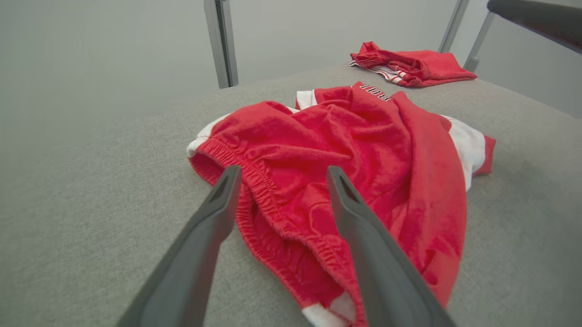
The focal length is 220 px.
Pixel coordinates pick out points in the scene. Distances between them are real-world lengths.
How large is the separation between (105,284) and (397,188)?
22.3 centimetres

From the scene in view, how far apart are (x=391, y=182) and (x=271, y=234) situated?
4.00 inches

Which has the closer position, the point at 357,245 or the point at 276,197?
the point at 357,245

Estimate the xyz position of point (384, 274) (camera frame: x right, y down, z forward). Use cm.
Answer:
(2.6, 3.1, 6.0)

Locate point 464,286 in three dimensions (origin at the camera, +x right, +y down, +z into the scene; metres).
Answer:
(0.124, 0.091, 0.154)

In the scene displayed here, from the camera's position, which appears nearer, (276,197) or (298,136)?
(276,197)

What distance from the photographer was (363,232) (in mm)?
71

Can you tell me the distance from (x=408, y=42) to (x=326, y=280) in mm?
1149

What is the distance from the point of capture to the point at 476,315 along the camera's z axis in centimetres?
14.1

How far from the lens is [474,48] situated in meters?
1.00

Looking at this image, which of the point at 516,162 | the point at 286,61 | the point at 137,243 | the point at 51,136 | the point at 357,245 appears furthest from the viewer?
the point at 286,61

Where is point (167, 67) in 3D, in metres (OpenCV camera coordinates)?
(-0.330, -0.244, 0.599)

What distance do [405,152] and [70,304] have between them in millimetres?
261

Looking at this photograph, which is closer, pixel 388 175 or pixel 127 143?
pixel 388 175

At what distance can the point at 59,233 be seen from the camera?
0.568 ft

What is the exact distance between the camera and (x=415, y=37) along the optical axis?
0.98 metres

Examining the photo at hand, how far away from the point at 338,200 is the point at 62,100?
2.424ft

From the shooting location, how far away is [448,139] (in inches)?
8.07

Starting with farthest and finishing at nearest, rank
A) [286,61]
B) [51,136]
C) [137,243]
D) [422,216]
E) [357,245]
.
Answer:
1. [286,61]
2. [51,136]
3. [137,243]
4. [422,216]
5. [357,245]

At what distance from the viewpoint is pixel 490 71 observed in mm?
989

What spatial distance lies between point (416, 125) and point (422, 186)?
0.06 m

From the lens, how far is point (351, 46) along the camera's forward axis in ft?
2.80

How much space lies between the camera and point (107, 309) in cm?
13.8
